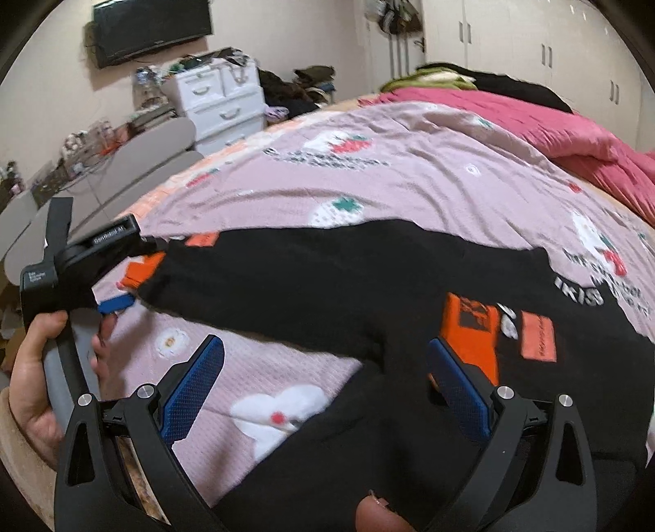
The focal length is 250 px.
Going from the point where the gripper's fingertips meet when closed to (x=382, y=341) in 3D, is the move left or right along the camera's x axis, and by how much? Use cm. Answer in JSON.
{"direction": "right", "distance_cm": 4.0}

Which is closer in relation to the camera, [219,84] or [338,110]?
[338,110]

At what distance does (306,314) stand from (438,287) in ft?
0.388

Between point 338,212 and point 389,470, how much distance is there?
0.281 meters

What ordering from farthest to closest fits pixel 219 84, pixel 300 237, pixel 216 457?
1. pixel 219 84
2. pixel 300 237
3. pixel 216 457

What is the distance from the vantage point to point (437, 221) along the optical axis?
290 millimetres

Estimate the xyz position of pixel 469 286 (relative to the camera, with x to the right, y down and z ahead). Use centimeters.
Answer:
(13.4, 1.6, 20.7)

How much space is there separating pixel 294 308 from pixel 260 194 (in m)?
0.218

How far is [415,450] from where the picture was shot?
0.400ft

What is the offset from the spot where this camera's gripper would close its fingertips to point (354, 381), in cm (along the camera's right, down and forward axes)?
(1.9, 4.3, 3.5)

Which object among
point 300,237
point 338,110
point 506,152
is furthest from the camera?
point 338,110

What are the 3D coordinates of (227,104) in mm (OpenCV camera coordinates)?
(-564, -943, 1128)

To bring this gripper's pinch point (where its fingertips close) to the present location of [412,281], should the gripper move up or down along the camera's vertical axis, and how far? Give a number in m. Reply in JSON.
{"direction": "up", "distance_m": 0.025}

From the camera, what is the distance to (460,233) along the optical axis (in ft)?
0.905

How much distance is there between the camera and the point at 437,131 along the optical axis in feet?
1.585

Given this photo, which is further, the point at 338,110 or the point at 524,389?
the point at 338,110

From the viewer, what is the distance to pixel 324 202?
1.091 feet

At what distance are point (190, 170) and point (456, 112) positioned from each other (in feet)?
2.231

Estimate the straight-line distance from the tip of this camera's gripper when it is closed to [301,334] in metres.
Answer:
0.067

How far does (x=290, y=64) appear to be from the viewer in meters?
1.671

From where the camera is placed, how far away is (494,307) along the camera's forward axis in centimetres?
18.5

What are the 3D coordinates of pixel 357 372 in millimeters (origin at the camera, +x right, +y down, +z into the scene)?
(23, 75, 171)

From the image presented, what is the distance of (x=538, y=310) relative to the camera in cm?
18.0

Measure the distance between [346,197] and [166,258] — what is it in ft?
0.832

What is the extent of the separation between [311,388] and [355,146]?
0.463 metres

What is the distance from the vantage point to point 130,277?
24.3cm

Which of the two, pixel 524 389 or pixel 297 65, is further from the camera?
pixel 297 65
